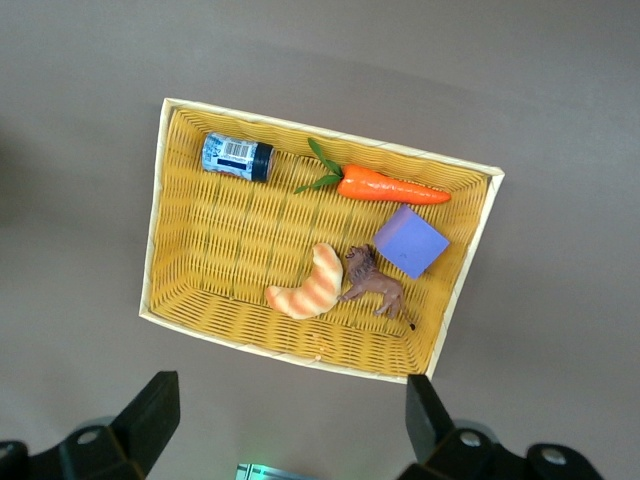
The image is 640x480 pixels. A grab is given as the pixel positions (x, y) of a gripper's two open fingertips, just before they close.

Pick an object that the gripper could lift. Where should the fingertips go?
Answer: [[384, 263], [431, 213]]

